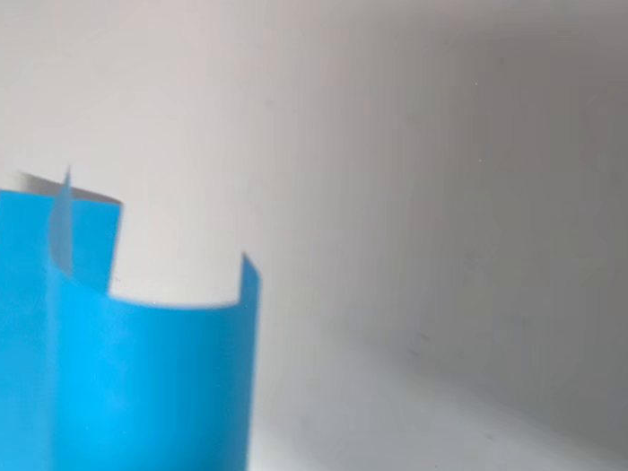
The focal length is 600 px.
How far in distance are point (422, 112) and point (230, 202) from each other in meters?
0.069

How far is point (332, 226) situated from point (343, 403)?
0.177 feet

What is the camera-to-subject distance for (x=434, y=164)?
21.1 cm

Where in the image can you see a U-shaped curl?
(147, 421)

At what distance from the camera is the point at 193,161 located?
0.765 feet

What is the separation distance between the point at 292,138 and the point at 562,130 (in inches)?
3.10

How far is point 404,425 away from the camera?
0.200 meters

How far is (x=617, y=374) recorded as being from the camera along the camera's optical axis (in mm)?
190

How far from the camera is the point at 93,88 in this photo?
0.828ft

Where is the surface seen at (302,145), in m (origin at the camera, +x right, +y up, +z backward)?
(-0.006, 0.029, -0.223)

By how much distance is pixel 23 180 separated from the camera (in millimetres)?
255

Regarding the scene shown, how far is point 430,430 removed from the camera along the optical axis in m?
0.198

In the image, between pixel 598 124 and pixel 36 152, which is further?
pixel 36 152

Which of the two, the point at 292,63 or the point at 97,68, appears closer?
the point at 292,63

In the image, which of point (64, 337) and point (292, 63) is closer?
point (64, 337)

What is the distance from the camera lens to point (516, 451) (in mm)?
192

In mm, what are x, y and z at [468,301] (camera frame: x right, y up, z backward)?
(42, -19, -202)

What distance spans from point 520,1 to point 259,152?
0.089 metres
